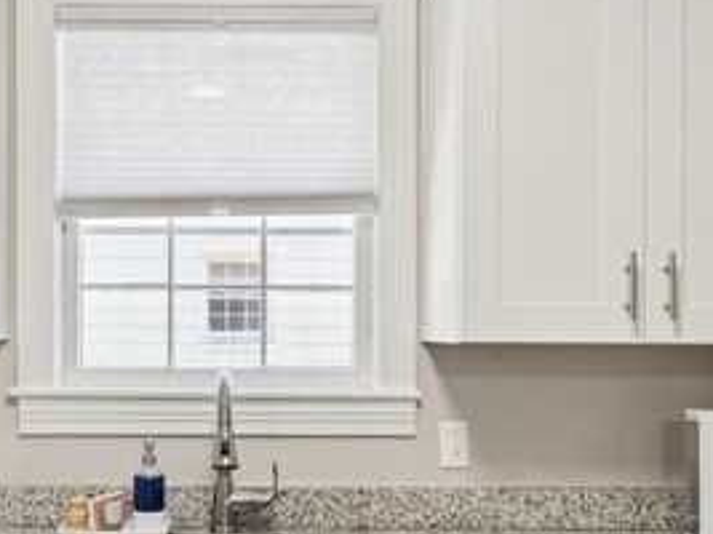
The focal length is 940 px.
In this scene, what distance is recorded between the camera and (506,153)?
2.01m

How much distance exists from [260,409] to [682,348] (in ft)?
3.36

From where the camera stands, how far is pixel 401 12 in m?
2.35

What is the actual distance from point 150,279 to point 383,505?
0.80m

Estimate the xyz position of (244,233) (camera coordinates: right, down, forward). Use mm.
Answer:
(-287, -83, 2354)

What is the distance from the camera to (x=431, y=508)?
225 centimetres

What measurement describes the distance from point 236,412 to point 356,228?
1.81ft

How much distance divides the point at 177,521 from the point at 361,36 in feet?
4.15

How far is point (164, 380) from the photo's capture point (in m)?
2.26

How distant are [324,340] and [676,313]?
806mm

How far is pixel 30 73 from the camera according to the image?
2220 mm

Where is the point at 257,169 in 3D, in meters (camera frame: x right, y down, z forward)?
(-0.25, -0.24, 2.32)

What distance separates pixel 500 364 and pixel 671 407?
1.38ft

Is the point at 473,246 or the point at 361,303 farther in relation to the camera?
the point at 361,303

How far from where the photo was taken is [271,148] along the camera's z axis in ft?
7.63

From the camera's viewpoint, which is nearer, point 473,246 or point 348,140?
point 473,246

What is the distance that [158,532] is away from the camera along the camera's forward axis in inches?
80.6

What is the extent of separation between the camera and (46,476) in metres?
2.15

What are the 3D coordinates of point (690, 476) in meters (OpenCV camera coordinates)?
(0.72, 0.46, 2.14)

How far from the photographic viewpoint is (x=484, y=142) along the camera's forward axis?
2009 mm
